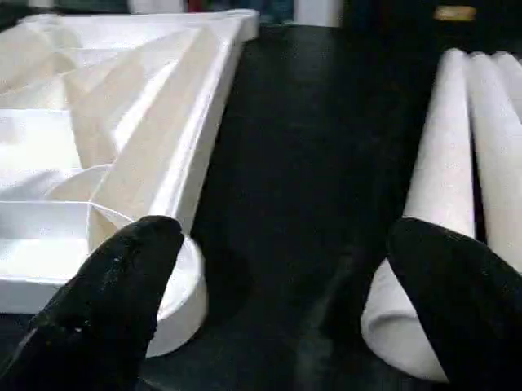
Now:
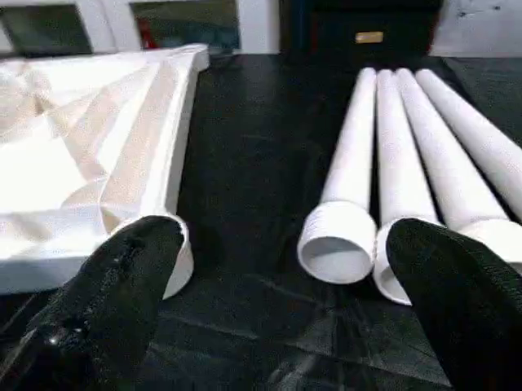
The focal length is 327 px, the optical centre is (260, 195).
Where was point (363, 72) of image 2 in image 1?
[449, 55]
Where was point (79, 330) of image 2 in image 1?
on the gripper
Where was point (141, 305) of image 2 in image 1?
on the gripper
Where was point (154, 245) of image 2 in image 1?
on the gripper
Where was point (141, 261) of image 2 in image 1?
on the gripper
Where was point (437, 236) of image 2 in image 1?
on the gripper
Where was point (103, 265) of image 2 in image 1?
on the gripper
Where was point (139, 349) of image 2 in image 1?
on the gripper
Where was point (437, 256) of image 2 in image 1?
on the gripper
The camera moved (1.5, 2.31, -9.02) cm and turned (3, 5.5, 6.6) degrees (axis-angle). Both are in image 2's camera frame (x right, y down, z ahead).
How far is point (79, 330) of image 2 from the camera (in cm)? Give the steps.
Match in image 1: it moves with the camera, so can't triangulate
Depth by eye ≈ 5.4 cm
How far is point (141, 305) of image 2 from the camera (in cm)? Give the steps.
Match in image 1: it moves with the camera, so can't triangulate
Depth by eye ≈ 7.4 cm
